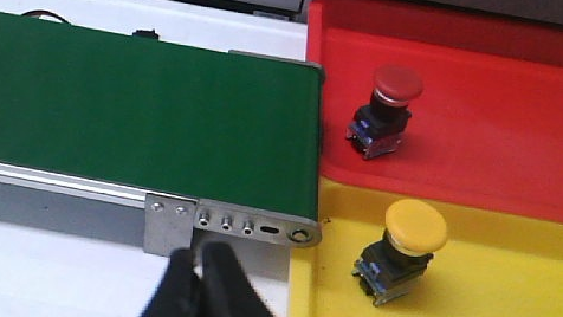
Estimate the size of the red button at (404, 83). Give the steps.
Actual size: about 3.4 cm
Edge pixels: (375, 83), (421, 83)
Size in the image = 421 - 375 = 46 px
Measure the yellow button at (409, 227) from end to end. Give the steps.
Actual size: about 3.5 cm
Edge pixels: (387, 227), (446, 227)
Size in the image = 446 - 387 = 59 px
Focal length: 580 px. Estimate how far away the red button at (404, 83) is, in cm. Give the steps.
Depth = focal length * actual size / size in the image = 580 * 3.4 / 46 = 42.9 cm
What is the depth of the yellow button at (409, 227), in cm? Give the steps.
Depth = focal length * actual size / size in the image = 580 * 3.5 / 59 = 34.4 cm
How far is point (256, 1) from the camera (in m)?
0.623
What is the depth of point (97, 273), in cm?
40.5
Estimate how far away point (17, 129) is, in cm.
39.6
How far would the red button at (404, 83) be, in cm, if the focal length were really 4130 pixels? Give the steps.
Depth = focal length * actual size / size in the image = 4130 * 3.4 / 46 = 305.3 cm
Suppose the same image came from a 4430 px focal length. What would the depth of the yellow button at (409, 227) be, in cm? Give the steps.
Depth = focal length * actual size / size in the image = 4430 * 3.5 / 59 = 262.8 cm
